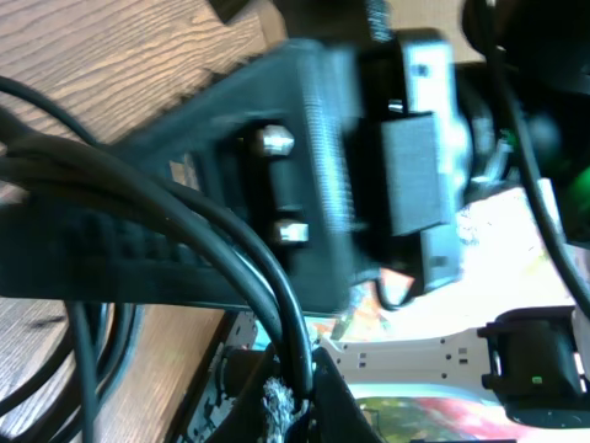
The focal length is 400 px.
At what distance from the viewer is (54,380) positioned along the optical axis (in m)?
0.34

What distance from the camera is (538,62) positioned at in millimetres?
125

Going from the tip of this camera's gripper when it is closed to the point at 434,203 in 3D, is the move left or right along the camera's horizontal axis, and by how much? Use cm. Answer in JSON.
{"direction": "right", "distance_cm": 3.2}

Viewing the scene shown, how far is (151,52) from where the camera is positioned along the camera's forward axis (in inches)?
18.91

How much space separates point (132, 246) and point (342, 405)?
0.06 meters

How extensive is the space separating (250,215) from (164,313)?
417 mm

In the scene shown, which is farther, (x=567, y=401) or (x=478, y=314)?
(x=478, y=314)

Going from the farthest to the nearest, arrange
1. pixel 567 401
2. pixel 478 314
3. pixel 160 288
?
pixel 478 314, pixel 567 401, pixel 160 288

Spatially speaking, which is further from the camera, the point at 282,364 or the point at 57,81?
the point at 57,81

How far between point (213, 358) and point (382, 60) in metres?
0.52

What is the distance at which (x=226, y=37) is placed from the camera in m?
0.66

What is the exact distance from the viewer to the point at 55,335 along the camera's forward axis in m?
0.34

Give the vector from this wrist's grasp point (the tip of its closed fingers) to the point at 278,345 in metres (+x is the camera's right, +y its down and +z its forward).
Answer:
(-0.005, -0.008, -0.012)

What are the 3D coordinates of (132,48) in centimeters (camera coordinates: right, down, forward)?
(-18.2, -19.4, 45.0)

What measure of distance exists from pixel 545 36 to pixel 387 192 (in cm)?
8.1

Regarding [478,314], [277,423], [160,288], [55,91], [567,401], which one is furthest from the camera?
[478,314]

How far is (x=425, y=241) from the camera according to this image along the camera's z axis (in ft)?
0.31

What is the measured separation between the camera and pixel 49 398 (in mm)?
336

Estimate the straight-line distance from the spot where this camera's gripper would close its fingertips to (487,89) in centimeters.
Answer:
11.0

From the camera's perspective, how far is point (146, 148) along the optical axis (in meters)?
0.09

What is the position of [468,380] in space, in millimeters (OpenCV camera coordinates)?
(161, 147, 364)

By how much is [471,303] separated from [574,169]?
100.5 cm

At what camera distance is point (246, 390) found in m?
0.07

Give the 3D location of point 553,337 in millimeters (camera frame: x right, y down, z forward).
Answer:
(228, 103, 344)

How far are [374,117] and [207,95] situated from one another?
39 millimetres

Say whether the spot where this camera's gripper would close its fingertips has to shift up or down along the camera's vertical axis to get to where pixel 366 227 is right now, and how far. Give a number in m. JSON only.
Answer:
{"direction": "up", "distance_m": 0.033}

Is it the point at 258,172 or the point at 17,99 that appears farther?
the point at 17,99
